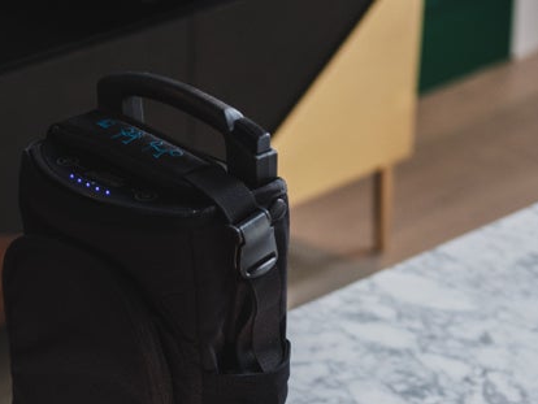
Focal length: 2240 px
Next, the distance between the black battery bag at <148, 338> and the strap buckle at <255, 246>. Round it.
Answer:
about 10 centimeters
